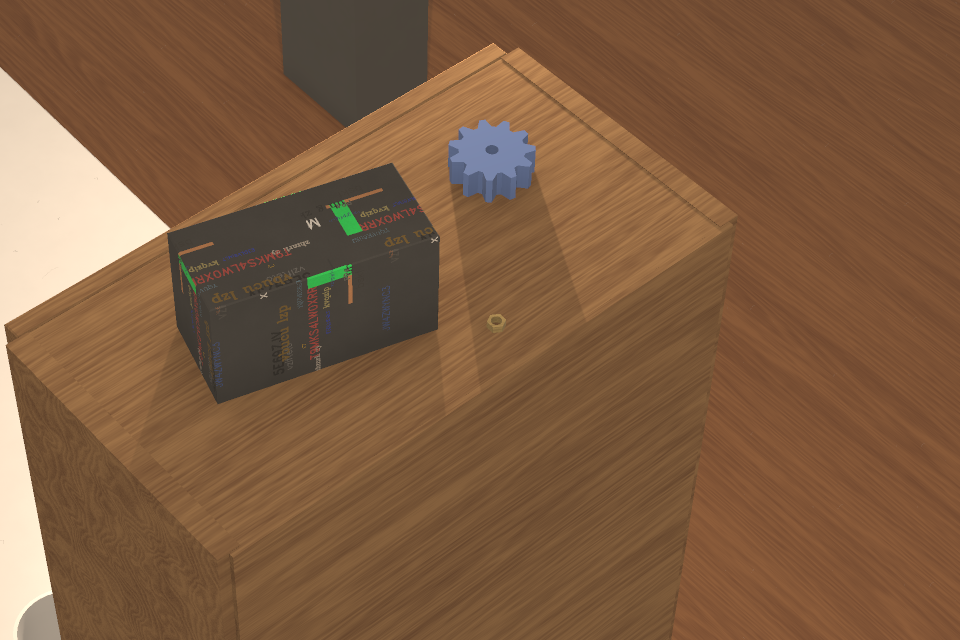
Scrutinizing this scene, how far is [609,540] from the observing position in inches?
60.55

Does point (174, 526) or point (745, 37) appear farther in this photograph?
point (745, 37)

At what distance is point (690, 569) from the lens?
120.41 inches

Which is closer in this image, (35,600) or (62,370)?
(62,370)

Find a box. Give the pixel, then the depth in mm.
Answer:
(305, 281), 1247 mm

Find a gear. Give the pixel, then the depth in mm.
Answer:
(491, 160), 1394 mm

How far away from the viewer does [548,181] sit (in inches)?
55.51

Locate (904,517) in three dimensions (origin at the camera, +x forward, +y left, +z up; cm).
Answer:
(312.5, -56.7, -26.4)

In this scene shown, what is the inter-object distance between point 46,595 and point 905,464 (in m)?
1.669

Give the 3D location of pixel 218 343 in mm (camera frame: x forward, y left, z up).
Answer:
(1251, 140, -13)

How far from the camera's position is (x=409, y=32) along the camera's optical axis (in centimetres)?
350.7

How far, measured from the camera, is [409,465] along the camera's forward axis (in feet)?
4.237

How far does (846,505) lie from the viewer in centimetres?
313.5

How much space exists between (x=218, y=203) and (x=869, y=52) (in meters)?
2.503

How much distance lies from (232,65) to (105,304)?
2.385 metres

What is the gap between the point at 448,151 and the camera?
1.406m

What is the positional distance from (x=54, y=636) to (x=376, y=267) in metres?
0.684

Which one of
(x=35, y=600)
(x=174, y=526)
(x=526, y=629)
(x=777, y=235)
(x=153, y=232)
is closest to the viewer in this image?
(x=174, y=526)

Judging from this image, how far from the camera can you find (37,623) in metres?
1.801
